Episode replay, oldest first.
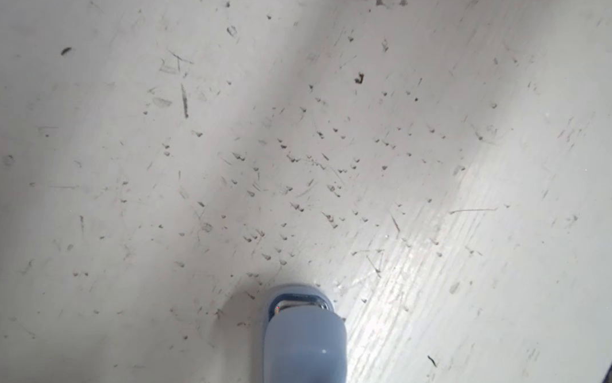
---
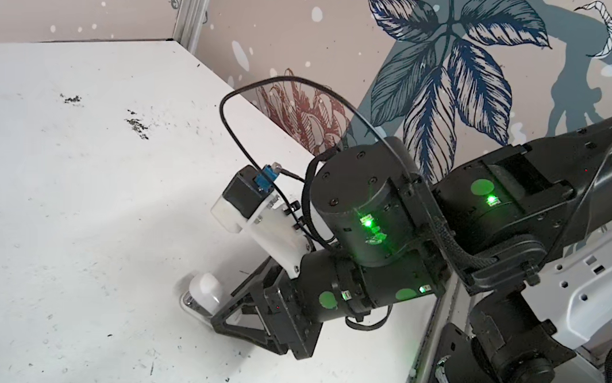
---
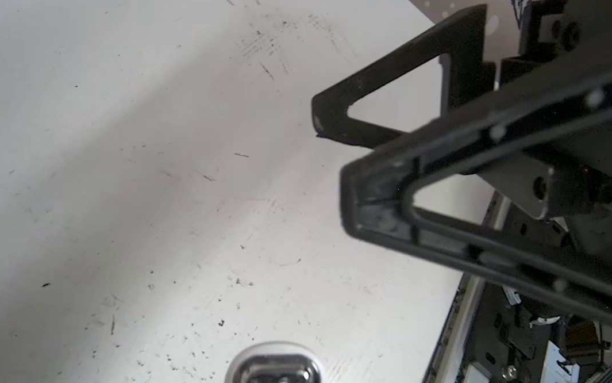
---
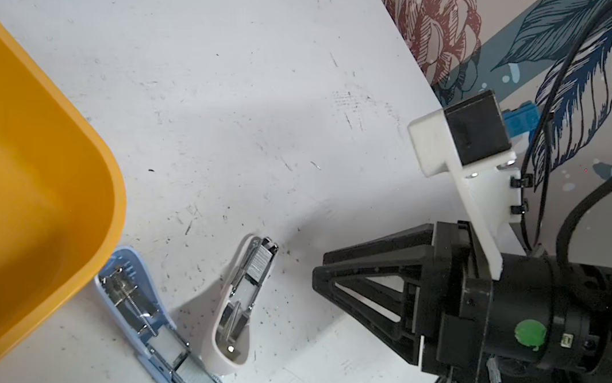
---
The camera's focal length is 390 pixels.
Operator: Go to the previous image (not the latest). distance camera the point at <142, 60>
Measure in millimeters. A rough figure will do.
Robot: 324 mm.
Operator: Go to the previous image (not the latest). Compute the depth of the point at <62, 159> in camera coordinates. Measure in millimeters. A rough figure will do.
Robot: 263 mm.
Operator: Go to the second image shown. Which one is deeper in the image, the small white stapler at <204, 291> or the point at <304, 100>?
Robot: The point at <304, 100>.
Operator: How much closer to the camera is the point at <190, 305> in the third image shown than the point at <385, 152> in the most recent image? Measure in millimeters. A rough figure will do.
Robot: 217 mm.
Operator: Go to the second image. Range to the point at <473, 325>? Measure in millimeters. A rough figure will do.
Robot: 432 mm.
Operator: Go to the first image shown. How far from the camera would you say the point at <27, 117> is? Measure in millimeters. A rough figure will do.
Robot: 139 mm.
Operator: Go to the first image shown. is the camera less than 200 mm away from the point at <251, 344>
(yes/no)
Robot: Yes.
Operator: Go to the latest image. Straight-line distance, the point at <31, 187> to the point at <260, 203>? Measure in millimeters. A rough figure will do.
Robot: 160 mm.
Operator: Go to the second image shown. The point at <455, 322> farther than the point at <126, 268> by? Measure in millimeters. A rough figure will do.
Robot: 201 mm.
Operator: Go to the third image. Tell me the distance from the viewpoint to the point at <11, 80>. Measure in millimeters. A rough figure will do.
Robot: 271 mm.
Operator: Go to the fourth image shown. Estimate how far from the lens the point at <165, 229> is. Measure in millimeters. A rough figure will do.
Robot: 257 mm.
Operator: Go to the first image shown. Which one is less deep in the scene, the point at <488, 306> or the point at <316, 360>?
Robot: The point at <316, 360>.
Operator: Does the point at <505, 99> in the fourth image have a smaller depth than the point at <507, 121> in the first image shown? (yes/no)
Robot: No.
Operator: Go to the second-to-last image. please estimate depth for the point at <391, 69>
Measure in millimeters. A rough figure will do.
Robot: 169 mm.
